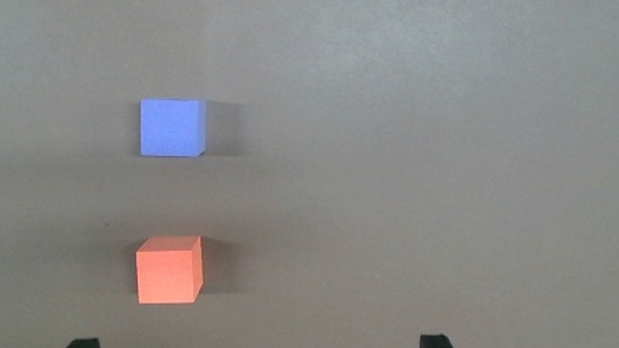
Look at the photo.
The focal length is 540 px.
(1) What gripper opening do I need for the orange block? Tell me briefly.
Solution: The orange block is roughly 7.5cm across.
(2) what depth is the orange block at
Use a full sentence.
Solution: Judging by eye, the orange block is 59.7cm from the camera.
